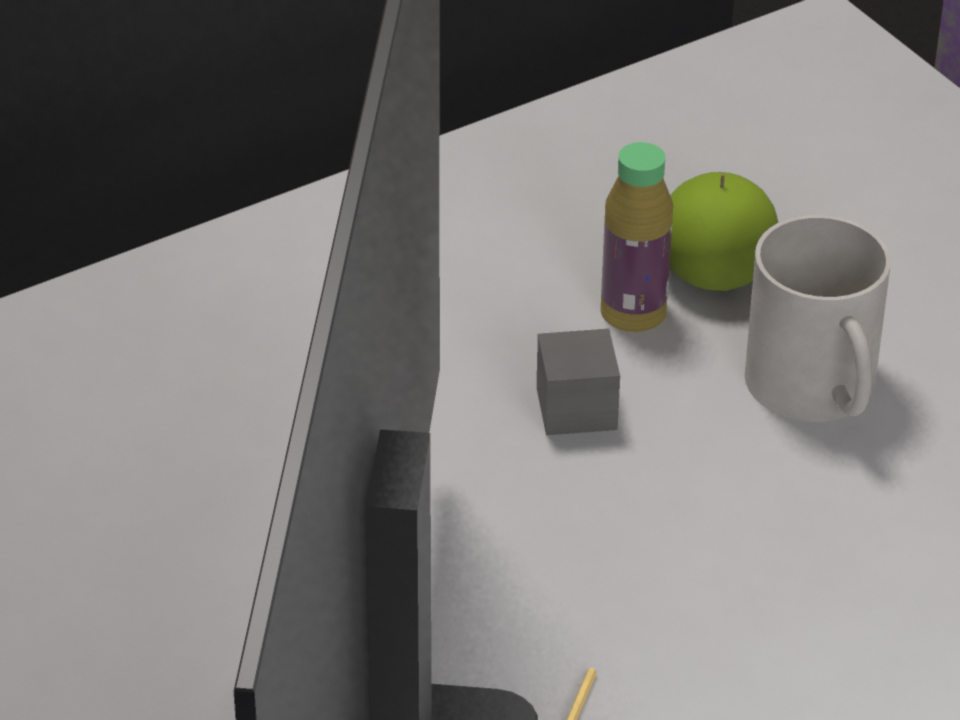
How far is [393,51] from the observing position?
4.551 feet

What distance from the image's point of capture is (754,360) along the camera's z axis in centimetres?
185.8

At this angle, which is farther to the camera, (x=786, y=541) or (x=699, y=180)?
(x=699, y=180)

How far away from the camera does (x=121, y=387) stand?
6.161 ft

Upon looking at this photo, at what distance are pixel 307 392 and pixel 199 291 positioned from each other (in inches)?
30.23

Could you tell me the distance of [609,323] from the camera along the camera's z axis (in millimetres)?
1928

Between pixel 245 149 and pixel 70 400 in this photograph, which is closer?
pixel 70 400

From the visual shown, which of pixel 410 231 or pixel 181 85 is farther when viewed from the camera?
pixel 181 85

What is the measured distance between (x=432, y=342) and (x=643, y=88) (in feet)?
1.573

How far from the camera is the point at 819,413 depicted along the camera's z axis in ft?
6.080

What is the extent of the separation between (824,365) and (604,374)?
13.8 centimetres

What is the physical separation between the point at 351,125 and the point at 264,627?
1.163 meters

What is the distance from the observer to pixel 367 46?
2.186 m

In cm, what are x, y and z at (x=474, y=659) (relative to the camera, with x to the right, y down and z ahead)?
(-0.3, 17.5, 170.0)

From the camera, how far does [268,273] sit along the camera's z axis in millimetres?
1966

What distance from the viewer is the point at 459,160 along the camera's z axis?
206.3 cm

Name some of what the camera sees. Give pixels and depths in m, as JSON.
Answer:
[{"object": "cube", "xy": [577, 381], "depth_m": 1.819}, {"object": "bottle", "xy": [637, 241], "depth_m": 1.873}]

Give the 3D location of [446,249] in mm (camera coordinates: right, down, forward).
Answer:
(-23, -75, 1987)
